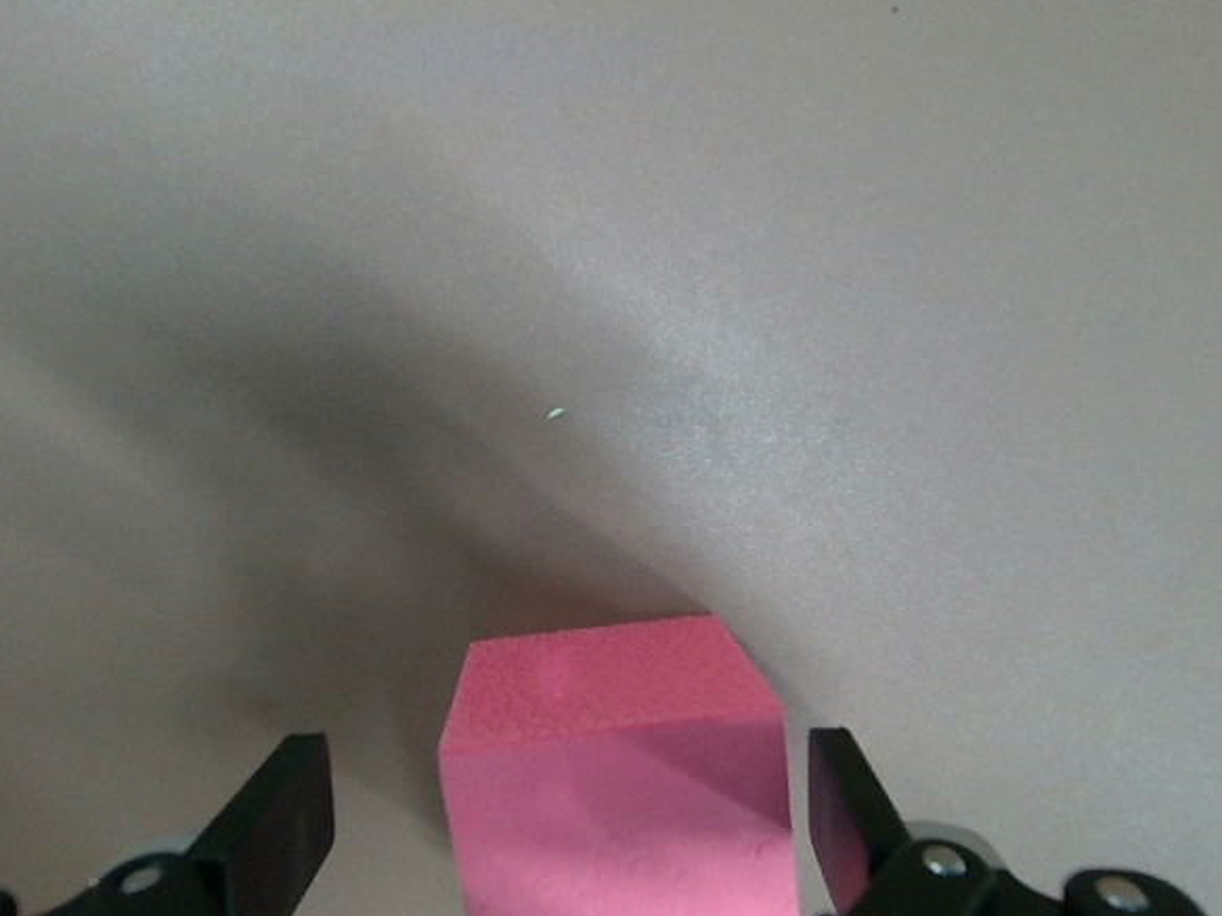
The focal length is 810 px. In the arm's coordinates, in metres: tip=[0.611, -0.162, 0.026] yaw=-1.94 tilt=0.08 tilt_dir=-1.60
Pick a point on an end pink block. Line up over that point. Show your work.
End pink block: pixel (613, 761)
Where the gripper would land: (572, 741)
Offset right in the picture: about 0.006 m
Offset up in the picture: about 0.012 m, after correcting for the viewing angle (in raw pixels, the point is below the landing spot)
Picture right, in the arm's axes = (cos(yaw), sin(yaw)) = (cos(-1.94), sin(-1.94)) = (-0.361, -0.933)
Picture up, in the arm's axes = (-sin(yaw), cos(yaw)) = (0.933, -0.361)
Move = offset right * picture right + offset up * picture up = 0.006 * (-0.361, -0.933) + 0.012 * (0.933, -0.361) = (0.009, -0.010) m
New position = tip + move = (0.611, -0.162) + (0.009, -0.010) = (0.620, -0.172) m
Length of the move = sqrt(0.009^2 + (-0.010)^2) = 0.013 m
Lined up before moving (within 0.02 m)? 0.013 < 0.02, so yes
